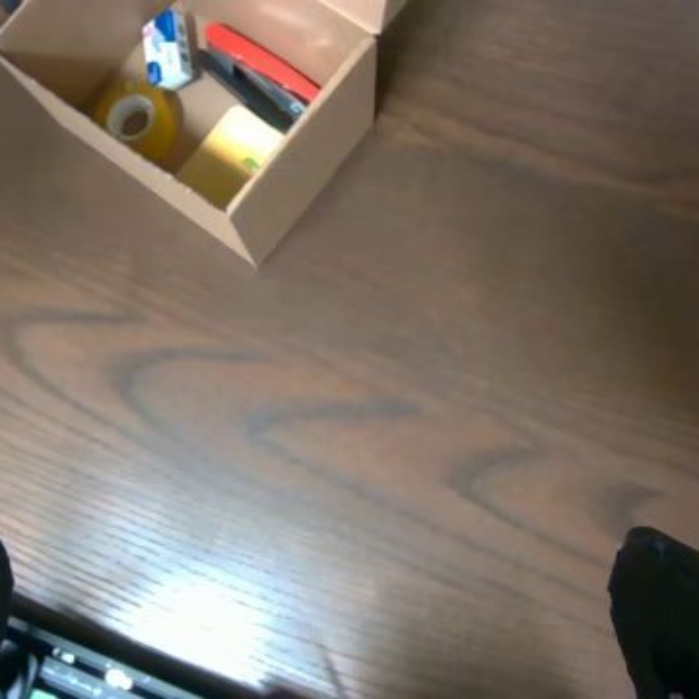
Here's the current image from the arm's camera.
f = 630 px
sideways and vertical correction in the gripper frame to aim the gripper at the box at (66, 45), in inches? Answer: 6.5 inches to the left and 3.2 inches up
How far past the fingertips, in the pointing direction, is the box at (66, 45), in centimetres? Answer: 40.8 centimetres
